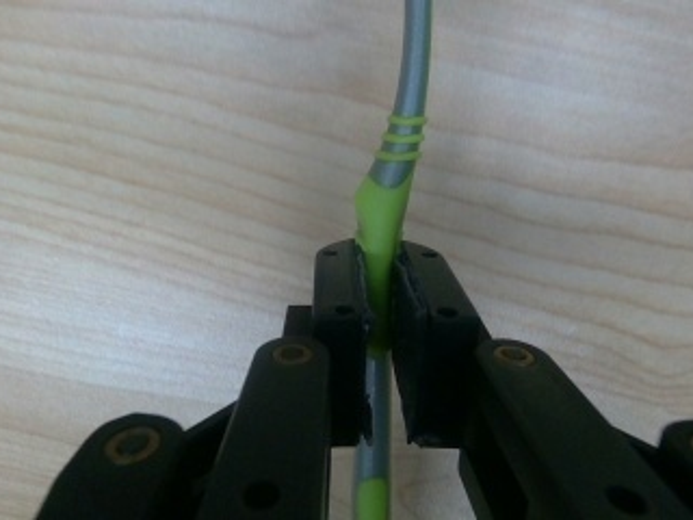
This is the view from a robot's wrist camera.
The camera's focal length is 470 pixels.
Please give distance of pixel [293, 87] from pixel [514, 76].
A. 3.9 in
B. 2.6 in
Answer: B
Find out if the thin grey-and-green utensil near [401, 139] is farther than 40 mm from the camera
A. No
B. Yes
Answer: B
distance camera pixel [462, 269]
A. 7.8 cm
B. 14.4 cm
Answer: B
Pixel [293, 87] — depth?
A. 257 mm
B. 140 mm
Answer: B
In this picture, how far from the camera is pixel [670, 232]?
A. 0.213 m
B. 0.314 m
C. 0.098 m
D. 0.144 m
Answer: D
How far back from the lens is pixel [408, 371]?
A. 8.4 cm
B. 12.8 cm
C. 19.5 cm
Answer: A
